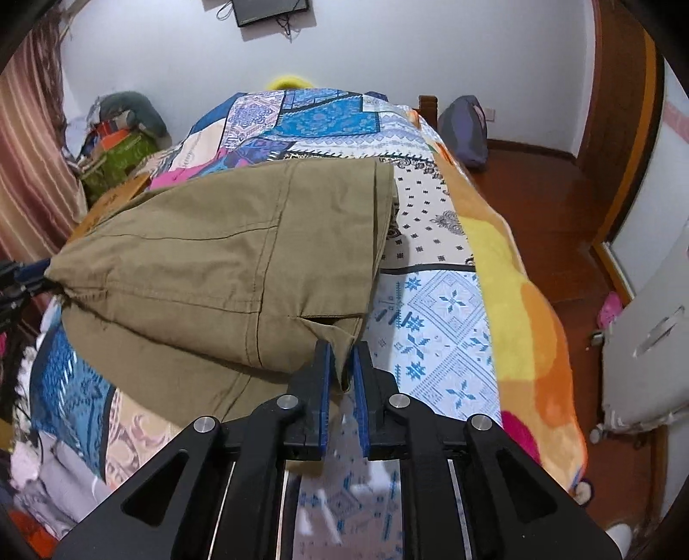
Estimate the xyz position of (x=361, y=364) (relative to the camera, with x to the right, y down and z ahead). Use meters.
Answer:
(0.009, 0.028, 0.091)

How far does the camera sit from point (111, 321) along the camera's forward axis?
15.4cm

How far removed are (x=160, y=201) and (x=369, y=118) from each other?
1.434 ft

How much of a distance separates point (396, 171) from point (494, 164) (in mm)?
1452

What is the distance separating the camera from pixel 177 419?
11.9 centimetres

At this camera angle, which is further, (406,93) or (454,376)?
(406,93)

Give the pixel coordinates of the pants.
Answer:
[224, 267]

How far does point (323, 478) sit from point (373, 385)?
87mm

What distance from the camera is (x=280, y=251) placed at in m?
0.15

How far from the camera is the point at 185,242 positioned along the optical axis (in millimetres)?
166

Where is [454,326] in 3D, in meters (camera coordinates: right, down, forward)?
(0.090, 0.031, 0.188)

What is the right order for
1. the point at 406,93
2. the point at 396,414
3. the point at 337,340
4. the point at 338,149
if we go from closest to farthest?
the point at 396,414 < the point at 337,340 < the point at 338,149 < the point at 406,93

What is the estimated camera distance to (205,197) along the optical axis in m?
0.19

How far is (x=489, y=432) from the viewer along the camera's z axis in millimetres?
55

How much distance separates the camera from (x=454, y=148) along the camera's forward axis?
3.961 feet

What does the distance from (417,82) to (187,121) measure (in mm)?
1481

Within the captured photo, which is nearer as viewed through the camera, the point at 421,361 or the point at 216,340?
the point at 216,340

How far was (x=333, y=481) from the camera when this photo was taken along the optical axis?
11.9 cm
